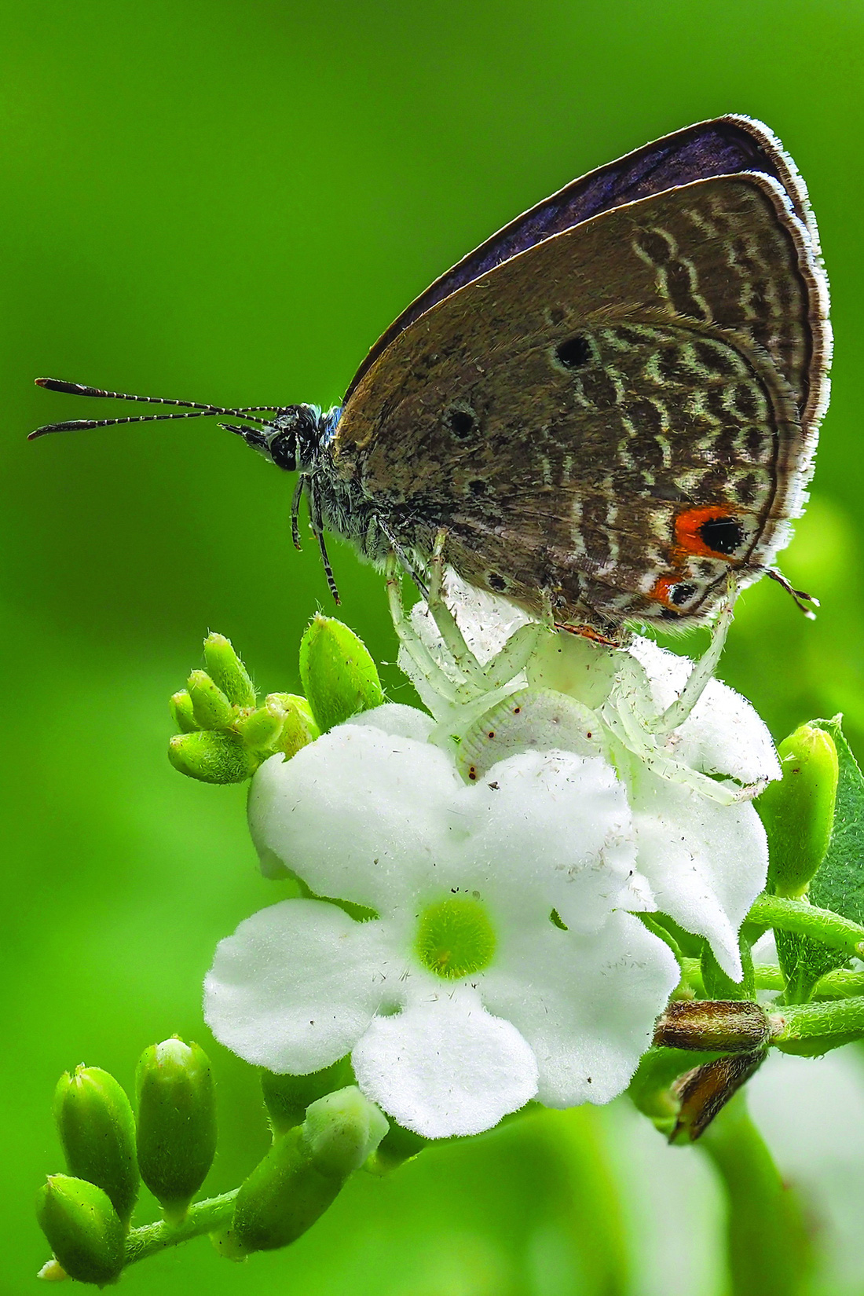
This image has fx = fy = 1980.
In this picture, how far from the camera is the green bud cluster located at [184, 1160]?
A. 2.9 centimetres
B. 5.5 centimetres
B
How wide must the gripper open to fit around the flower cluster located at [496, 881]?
1.7 centimetres
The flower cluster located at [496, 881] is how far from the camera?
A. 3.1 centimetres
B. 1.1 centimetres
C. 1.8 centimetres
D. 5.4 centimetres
D
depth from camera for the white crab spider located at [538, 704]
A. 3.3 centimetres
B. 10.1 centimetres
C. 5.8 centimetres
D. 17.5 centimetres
C
